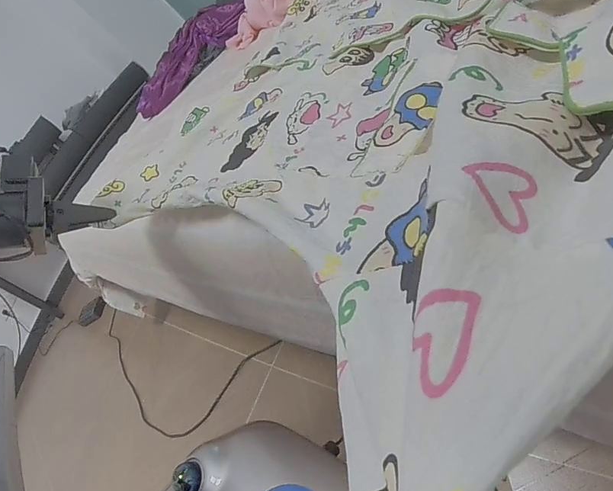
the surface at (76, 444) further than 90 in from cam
No.

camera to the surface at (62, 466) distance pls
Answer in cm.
133.6 cm.

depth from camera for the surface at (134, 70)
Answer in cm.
259.5 cm.

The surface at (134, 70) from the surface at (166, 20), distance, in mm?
394 mm.

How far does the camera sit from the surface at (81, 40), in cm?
238.7 cm.

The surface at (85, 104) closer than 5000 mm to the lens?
Yes.

